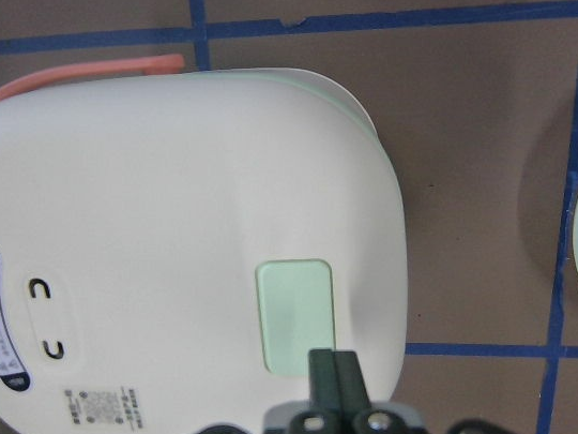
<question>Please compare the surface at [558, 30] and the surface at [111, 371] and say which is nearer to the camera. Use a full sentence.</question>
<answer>Of the surface at [558, 30] and the surface at [111, 371], the camera is closer to the surface at [111, 371].</answer>
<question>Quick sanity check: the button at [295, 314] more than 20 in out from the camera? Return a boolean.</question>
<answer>False</answer>
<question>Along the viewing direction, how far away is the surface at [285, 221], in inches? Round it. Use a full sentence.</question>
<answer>The camera sees the surface at [285, 221] at a depth of 6 in.</answer>
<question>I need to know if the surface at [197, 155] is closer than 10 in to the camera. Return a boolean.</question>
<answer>True</answer>
